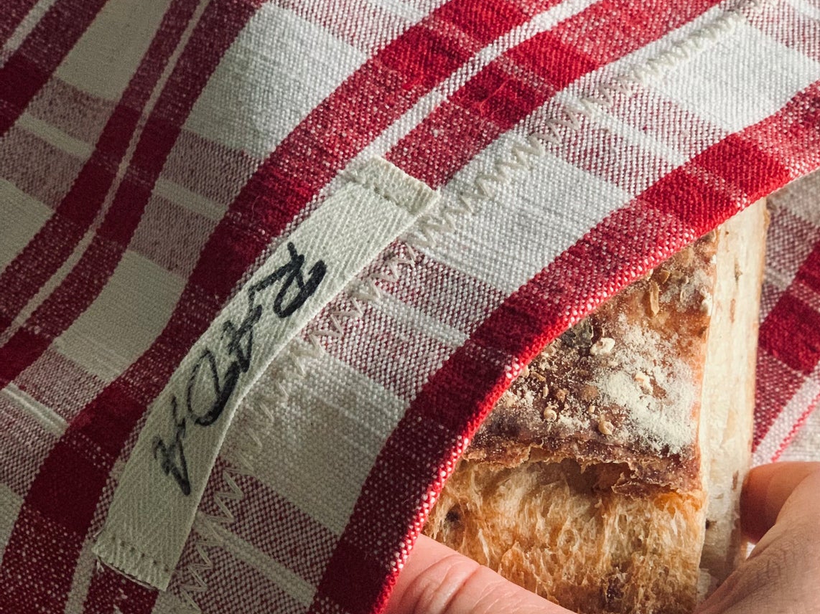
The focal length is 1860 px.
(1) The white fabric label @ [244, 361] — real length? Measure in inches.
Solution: 4 inches.
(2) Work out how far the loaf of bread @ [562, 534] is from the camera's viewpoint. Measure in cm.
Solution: 36 centimetres.
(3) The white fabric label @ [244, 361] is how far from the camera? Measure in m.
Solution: 0.34 metres.
